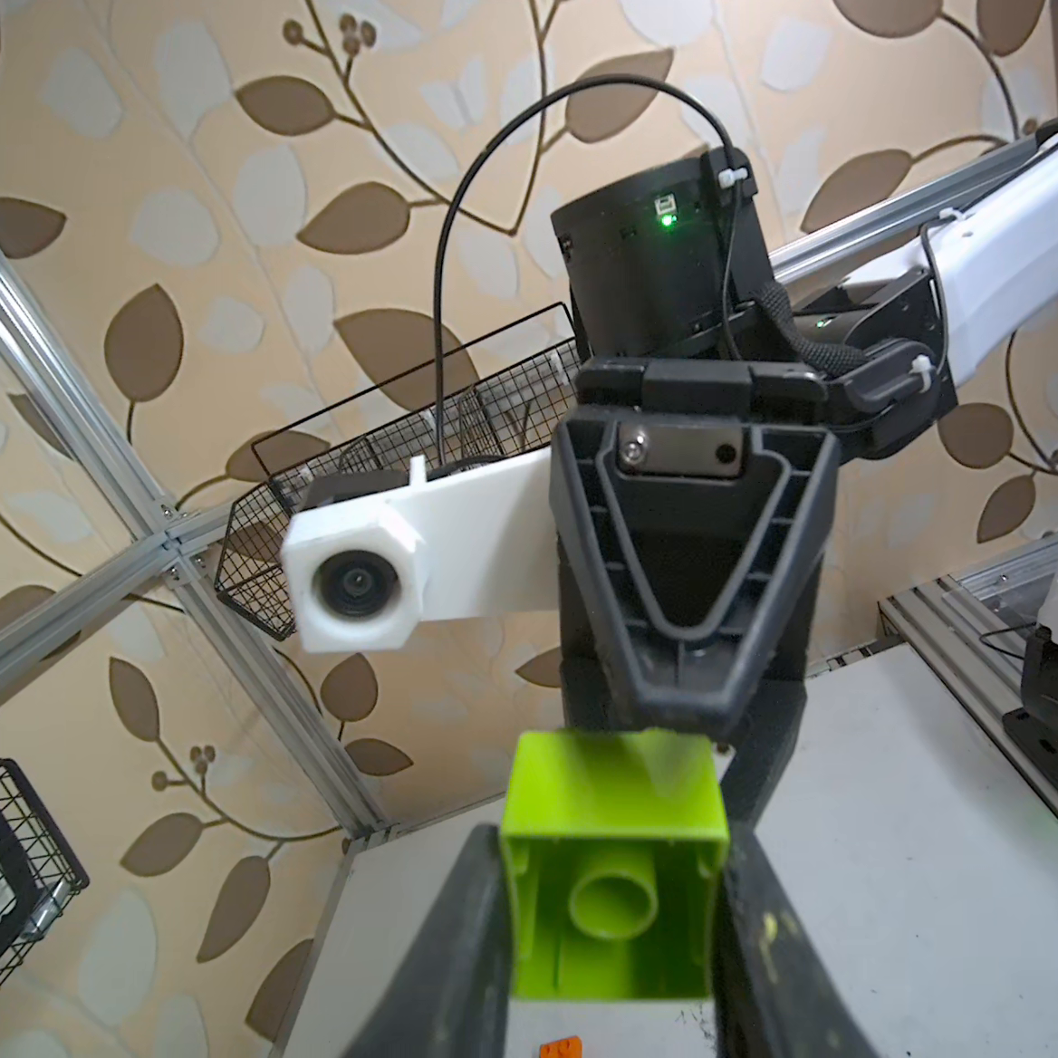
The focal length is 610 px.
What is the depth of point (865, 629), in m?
0.758
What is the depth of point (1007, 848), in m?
0.460
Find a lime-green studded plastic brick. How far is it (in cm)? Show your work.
Pixel: (611, 829)
Edges: (505, 866), (722, 864)
Span in pixels = sqrt((722 - 505)^2 + (866 - 864)^2) = 217 px
Actual span: about 3.0 cm
Distance = focal length * actual span / span in pixels = 610 * 3.0 / 217 = 8.4 cm
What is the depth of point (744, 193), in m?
0.229
